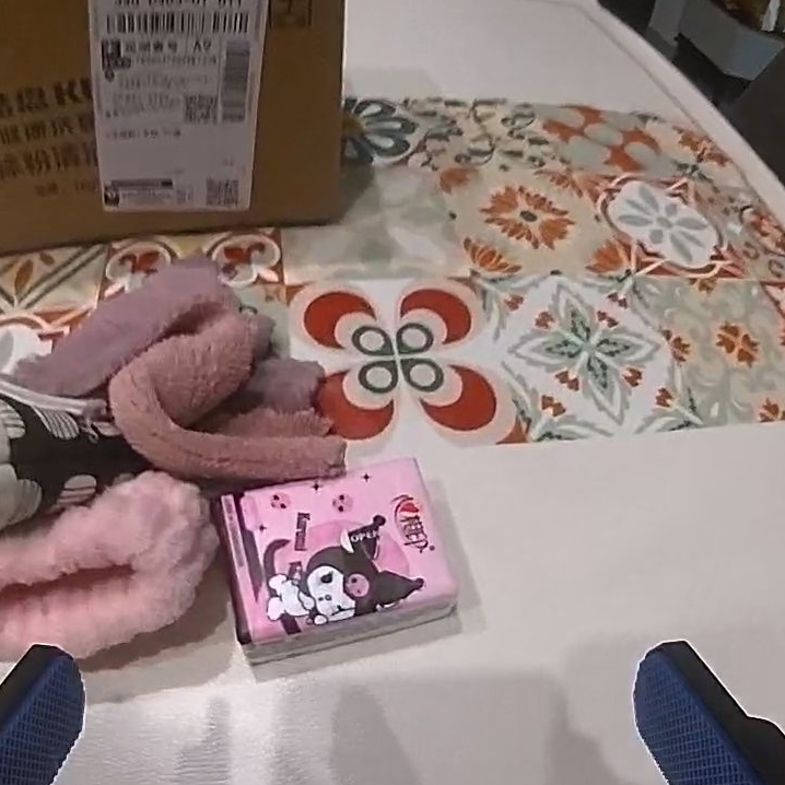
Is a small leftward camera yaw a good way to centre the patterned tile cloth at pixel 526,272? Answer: No
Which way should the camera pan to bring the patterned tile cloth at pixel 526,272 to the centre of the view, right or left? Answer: Right
